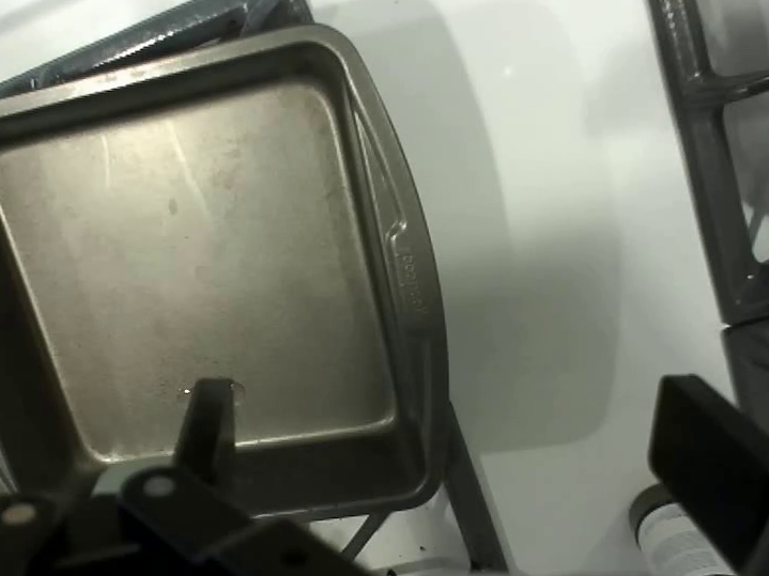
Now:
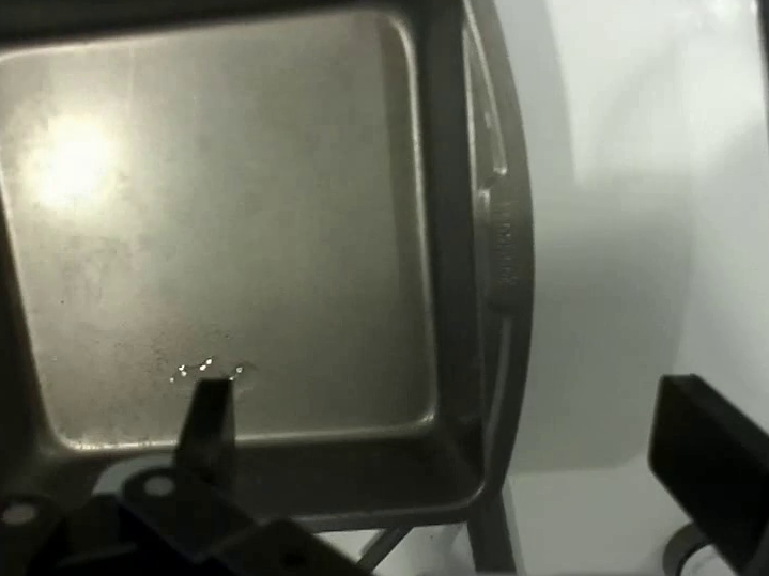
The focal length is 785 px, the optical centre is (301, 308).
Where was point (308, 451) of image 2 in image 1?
[293, 452]
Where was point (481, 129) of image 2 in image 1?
[380, 190]
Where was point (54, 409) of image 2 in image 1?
[85, 431]
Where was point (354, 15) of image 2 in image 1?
[280, 90]
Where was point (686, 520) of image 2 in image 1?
[647, 486]
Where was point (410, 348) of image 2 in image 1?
[368, 361]
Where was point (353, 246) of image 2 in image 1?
[308, 280]
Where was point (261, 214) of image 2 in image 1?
[228, 260]
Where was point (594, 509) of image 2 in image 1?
[561, 481]
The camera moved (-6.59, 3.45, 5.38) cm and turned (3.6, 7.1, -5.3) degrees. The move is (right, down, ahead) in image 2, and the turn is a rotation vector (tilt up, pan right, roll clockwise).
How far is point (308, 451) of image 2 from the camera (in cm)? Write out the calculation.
Match in image 1: (293, 452)
Lens distortion: small
With the camera's turn undone = (293, 452) rotated by (-3.6, -7.1, 5.3) degrees = (178, 499)
Disparity in x = 178 - 308 = -130 px
Pixels from centre = 178 - 301 = -123 px
Depth = (focal length × move right - pixels from centre × move ahead) / disparity = (785 × (-6.59) - (-123) × 5.38) / (-130) = (-5173.15 - (-661.74)) / (-130) = -4511.41 / (-130) = 34.7 cm
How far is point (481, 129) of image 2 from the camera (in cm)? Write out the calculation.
Match in image 1: (380, 190)
Lens distortion: small
With the camera's turn undone = (380, 190) rotated by (-3.6, -7.1, 5.3) degrees = (290, 244)
Disparity in x = 290 - 481 = -191 px
Pixels from centre = 290 - 301 = -11 px
Depth = (focal length × move right - pixels from centre × move ahead) / disparity = (785 × (-6.59) - (-11) × 5.38) / (-191) = (-5173.15 - (-59.18)) / (-191) = -5113.97 / (-191) = 26.8 cm
